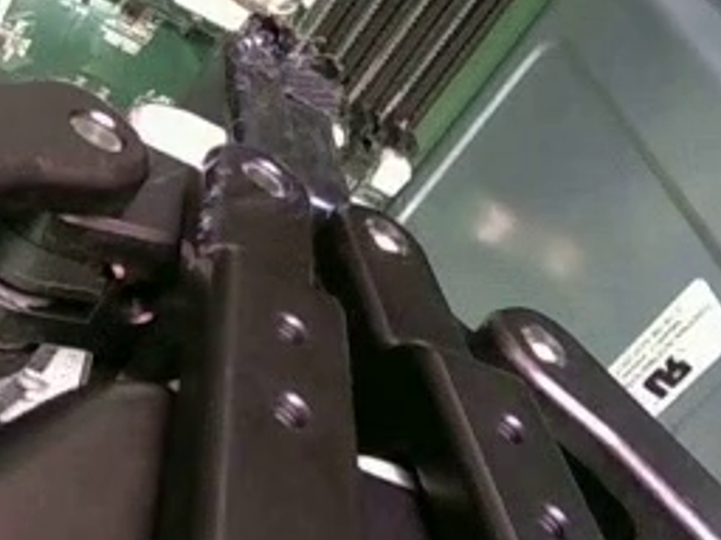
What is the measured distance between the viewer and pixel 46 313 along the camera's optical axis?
0.363 ft

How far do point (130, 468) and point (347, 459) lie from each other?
1.6cm

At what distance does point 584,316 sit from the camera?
0.749 feet

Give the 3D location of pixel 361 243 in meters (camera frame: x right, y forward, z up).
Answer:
(0.000, 0.129, 0.003)

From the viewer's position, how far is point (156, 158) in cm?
12.8

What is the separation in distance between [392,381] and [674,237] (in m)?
0.120

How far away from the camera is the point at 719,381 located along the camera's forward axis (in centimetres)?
19.3

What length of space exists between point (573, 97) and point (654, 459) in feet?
0.514

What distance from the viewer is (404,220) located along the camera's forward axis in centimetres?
30.7

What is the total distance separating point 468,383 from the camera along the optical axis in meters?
0.105

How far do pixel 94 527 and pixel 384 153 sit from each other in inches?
8.55

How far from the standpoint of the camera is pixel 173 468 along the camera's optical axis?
8.2cm

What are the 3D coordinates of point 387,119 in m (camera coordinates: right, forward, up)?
(0.006, 0.290, 0.039)

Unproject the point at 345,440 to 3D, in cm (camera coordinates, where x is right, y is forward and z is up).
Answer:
(-0.1, 8.8, -1.3)

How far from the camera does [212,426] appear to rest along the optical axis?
81 mm

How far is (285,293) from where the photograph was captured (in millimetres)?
103
